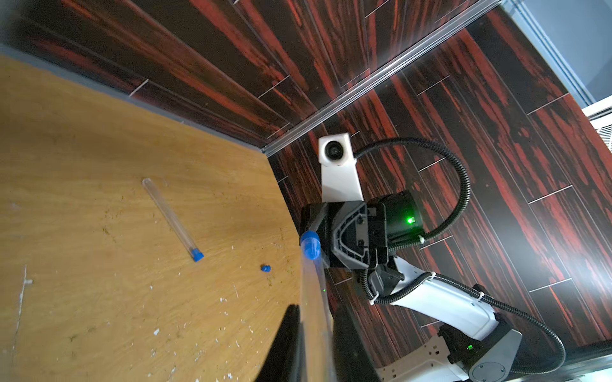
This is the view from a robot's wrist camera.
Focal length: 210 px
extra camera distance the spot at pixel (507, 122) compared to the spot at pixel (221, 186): 10.4 centimetres
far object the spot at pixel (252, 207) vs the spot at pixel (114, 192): the spot at pixel (252, 207)
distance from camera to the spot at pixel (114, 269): 28.1 centimetres
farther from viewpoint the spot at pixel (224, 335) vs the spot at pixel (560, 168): the spot at pixel (560, 168)
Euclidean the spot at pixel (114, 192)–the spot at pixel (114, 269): 11.0 centimetres
